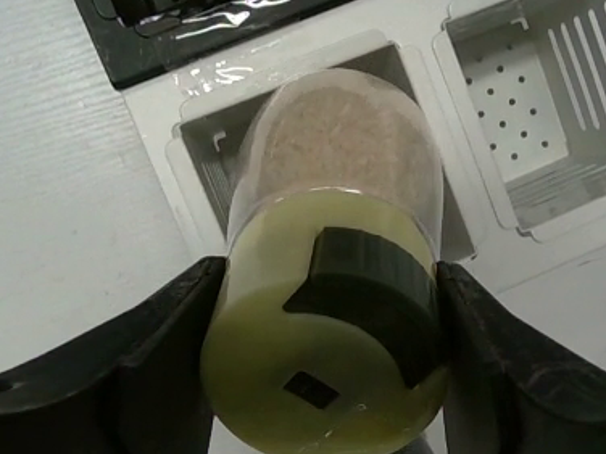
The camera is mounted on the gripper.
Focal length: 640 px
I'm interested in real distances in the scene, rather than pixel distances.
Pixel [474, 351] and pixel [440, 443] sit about 14 mm from each other.
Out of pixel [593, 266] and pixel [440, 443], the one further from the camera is pixel [593, 266].
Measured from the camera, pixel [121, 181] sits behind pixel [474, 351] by 237 mm.
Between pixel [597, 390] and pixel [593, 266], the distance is 299 mm.
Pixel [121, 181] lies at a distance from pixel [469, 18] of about 199 mm.
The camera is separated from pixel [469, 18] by 204 mm.
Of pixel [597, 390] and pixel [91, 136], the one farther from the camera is pixel [91, 136].
